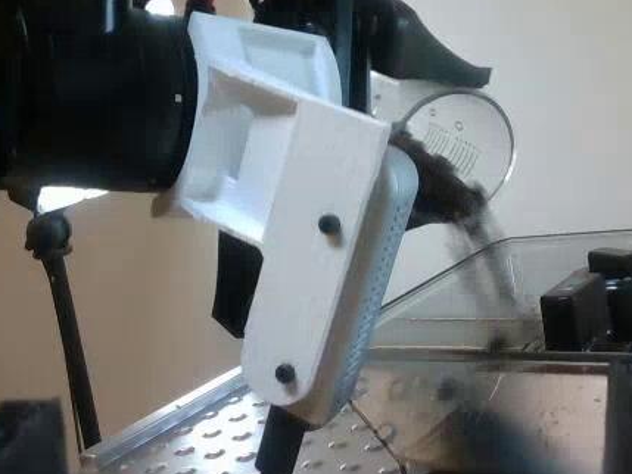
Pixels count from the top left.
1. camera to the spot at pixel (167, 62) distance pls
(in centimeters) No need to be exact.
27 cm.
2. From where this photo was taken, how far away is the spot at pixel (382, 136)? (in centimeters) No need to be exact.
23 cm.
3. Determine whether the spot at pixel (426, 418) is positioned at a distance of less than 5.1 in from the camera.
No.
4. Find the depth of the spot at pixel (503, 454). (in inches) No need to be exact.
11 in.
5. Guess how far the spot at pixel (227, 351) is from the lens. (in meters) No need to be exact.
1.42 m.
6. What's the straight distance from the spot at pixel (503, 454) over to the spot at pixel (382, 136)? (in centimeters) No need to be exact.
11 cm.
